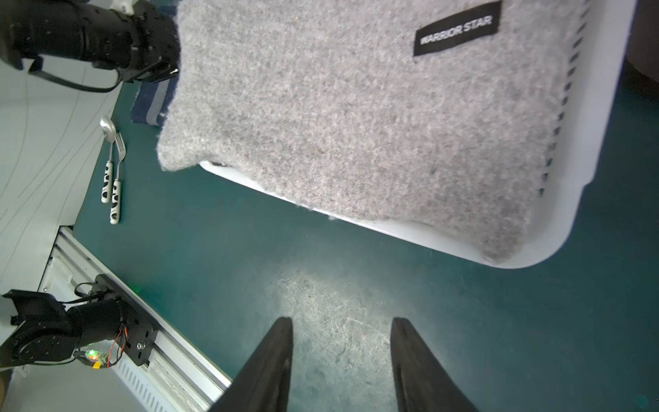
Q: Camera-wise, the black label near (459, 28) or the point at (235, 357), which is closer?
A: the black label near (459, 28)
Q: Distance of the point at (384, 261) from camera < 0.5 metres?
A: yes
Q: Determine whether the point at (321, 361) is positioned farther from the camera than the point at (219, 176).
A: no
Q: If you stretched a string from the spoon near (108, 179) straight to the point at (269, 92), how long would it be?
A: 0.535 metres
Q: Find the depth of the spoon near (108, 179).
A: 0.497 metres
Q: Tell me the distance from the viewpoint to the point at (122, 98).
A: 0.533 metres
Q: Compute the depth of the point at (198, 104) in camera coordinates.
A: 0.191 metres
